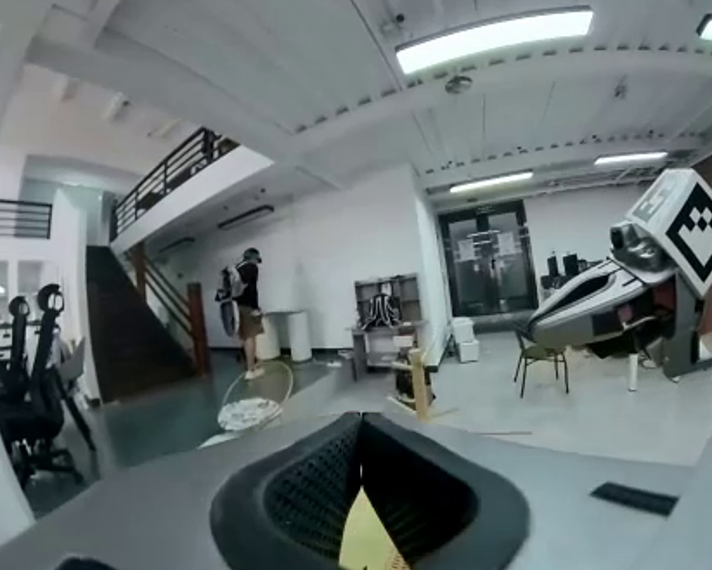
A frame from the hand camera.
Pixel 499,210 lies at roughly 191.4 in from the camera.
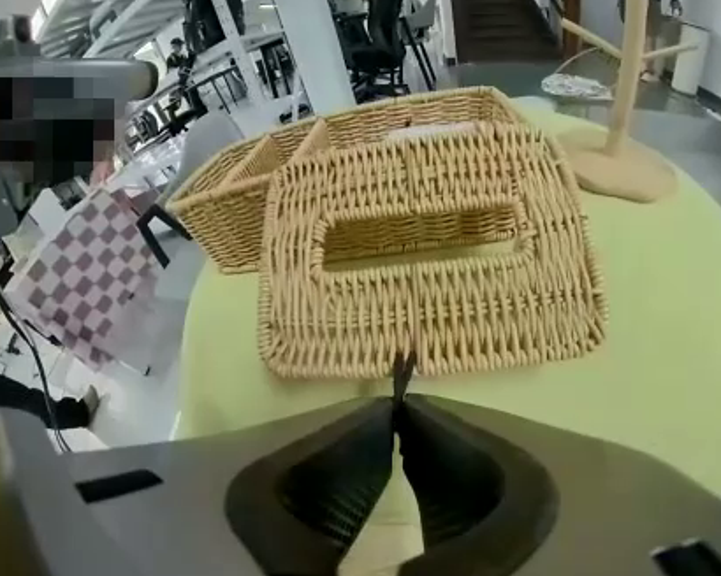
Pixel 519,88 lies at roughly 57.5 in from the camera.
